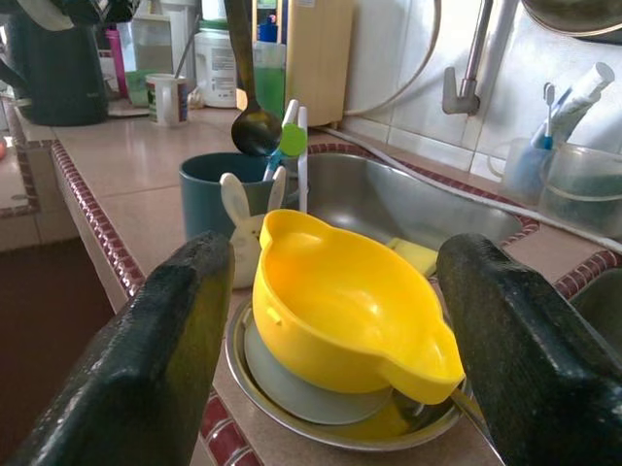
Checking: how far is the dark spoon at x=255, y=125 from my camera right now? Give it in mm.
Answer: 329 millimetres.
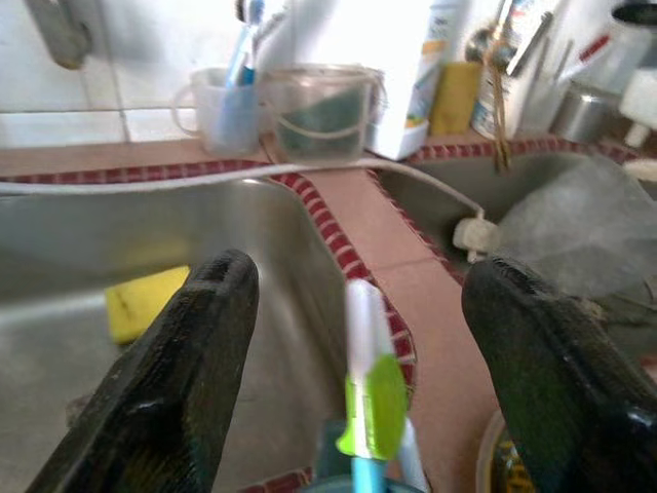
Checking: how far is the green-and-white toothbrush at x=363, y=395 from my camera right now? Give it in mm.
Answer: 112 millimetres.
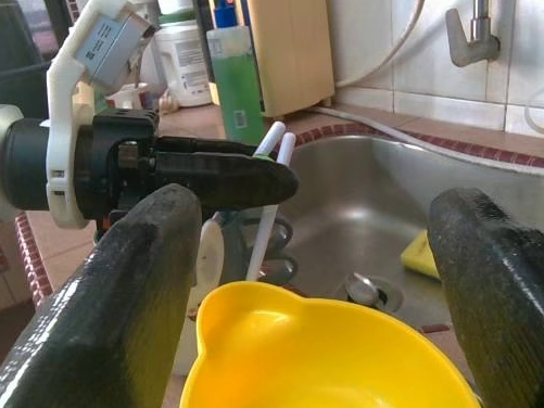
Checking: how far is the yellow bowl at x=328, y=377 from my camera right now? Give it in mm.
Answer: 204 millimetres.
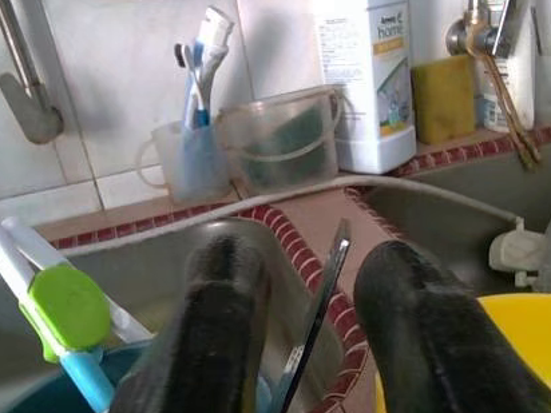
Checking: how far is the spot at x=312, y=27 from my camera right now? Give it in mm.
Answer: 598 millimetres.
